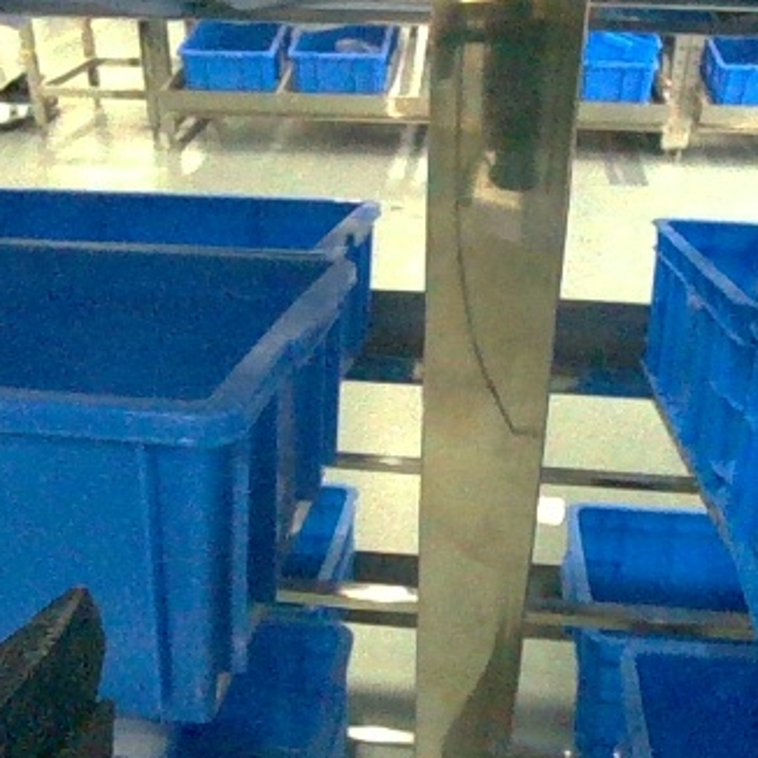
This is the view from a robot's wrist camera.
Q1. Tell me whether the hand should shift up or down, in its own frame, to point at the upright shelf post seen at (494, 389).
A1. down

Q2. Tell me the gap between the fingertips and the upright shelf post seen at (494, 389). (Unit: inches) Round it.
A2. 7 inches

